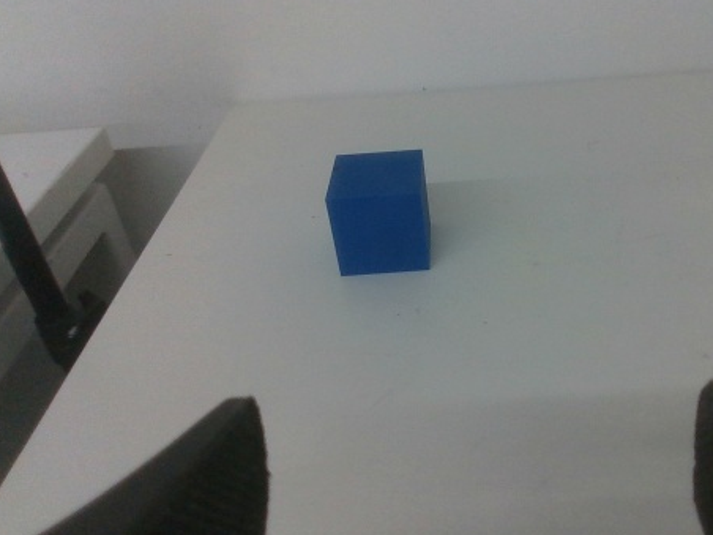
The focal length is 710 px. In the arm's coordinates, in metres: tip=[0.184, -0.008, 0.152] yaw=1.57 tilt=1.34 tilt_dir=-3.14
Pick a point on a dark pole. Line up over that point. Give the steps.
Dark pole: at (13, 229)
Spot straight below the gripper: below the image
Gap right in the image ~ -0.253 m
Gap up in the image ~ 0.257 m
Image right, in the arm's axes = (cos(yaw), sin(yaw)) = (cos(1.57), sin(1.57)) = (0.001, 1.000)
Image up, in the arm's axes = (-sin(yaw), cos(yaw)) = (-1.000, 0.001)
Move = gap right * image right + gap up * image up = -0.253 * (0.001, 1.000) + 0.257 * (-1.000, 0.001) = (-0.257, -0.253) m
Goal = tip + move = (0.184, -0.008) + (-0.257, -0.253) = (-0.073, -0.261) m
Length of the move = sqrt((-0.257)**2 + (-0.253)**2) = 0.361 m
Lined up before the move (within 0.02 m)? 0.361 >= 0.02, so no
